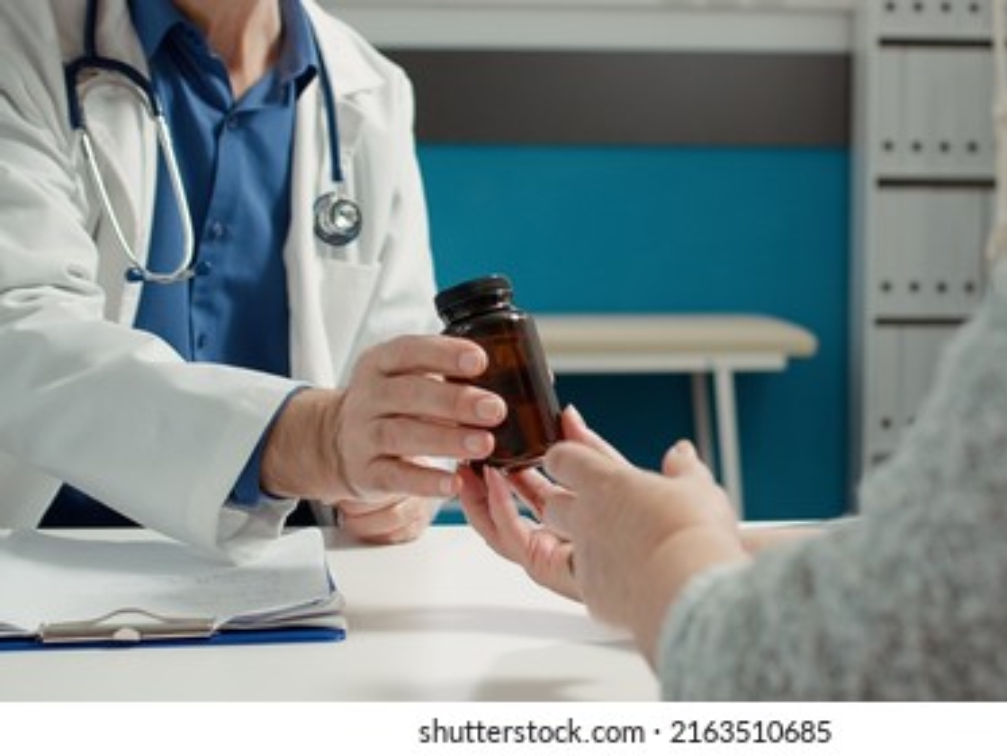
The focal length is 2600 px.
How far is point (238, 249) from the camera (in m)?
1.794
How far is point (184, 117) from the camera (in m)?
1.807
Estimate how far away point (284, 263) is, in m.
1.814
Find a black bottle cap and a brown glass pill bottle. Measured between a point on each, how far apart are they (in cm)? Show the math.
Black bottle cap: pixel (473, 295), depth ≈ 137.6 cm
Brown glass pill bottle: pixel (506, 365), depth ≈ 138.7 cm
Difference across the image ≈ 4.1 cm
Depth difference = 138.7 - 137.6 = 1.1 cm
Total distance = √(difference across the image² + depth difference²) = √(4.1² + 1.1²) = 4.2 cm
